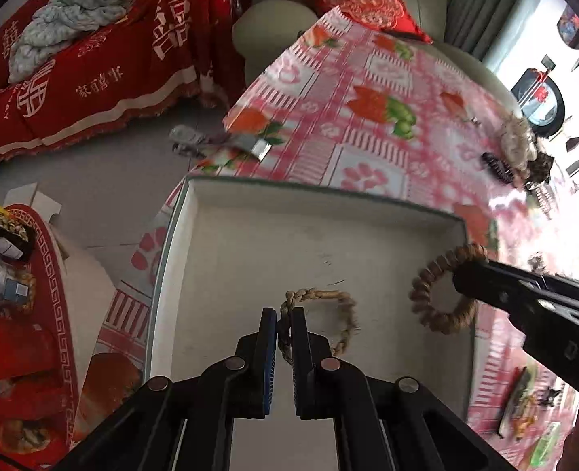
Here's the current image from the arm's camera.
### How far away does the spot at pixel (444, 161) sit from the point where this was shot? Tell me briefly.
Approximately 230mm.

### is the spot at pixel (343, 172) further away than 130mm from cam
Answer yes or no.
yes

### What's nearer the camera in this picture, the spot at pixel (239, 231) or the spot at pixel (235, 64)? Tell me briefly.
I'd say the spot at pixel (239, 231).

### Depth reading at the spot at pixel (280, 154)? Tell me briefly.
Approximately 209mm.

### i need the depth for the spot at pixel (311, 39)
Tell me briefly.
That's 280mm.

### What's the camera depth reading for the spot at pixel (263, 322)? Tell me briefly.
I'd estimate 103mm.

